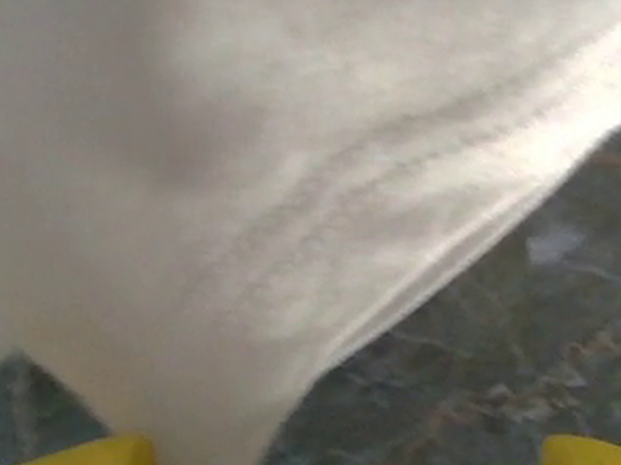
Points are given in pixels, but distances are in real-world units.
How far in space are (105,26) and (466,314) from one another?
5.9 centimetres

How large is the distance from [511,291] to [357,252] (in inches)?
0.87

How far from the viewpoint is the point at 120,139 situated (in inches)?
3.95

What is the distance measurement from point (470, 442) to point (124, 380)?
0.05 metres

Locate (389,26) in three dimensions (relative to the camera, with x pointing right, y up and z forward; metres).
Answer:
(0.009, 0.025, 0.098)

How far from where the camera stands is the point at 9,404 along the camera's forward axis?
11.1 cm

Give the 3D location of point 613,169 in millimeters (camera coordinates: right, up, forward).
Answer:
(40, 8, 108)

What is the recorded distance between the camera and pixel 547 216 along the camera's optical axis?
0.356ft

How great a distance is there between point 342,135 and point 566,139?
0.095 feet

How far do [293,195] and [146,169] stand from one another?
18 millimetres

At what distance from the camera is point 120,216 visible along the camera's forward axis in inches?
4.06

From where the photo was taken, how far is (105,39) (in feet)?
0.32

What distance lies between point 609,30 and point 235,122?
0.05 m

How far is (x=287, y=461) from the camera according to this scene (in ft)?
0.38

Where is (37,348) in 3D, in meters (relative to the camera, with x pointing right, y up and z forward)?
(-0.035, -0.015, 0.109)

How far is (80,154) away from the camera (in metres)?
0.10

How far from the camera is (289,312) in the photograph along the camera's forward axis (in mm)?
108

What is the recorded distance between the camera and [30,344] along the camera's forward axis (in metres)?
0.11
